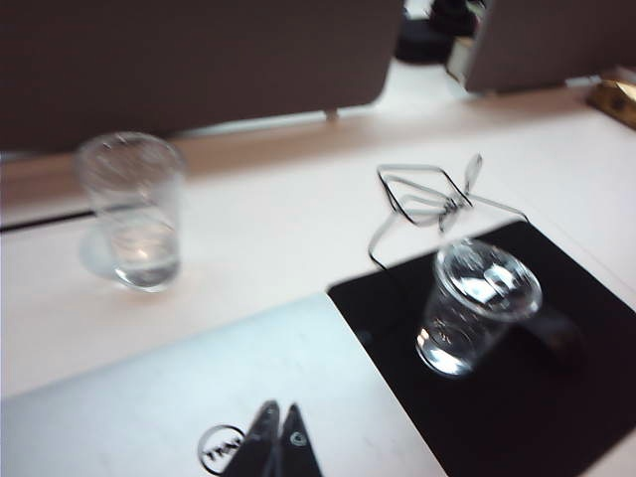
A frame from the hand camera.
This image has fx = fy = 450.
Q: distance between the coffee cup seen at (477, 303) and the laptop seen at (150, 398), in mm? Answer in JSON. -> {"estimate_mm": 295}
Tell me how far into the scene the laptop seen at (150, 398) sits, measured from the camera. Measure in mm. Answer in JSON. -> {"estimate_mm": 394}
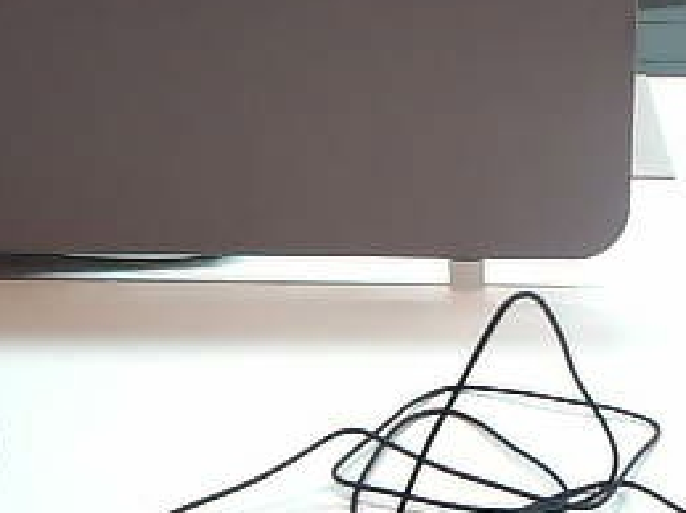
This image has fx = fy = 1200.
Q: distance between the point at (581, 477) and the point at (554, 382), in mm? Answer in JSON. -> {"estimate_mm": 100}
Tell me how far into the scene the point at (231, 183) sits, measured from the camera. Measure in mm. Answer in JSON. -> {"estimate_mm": 749}
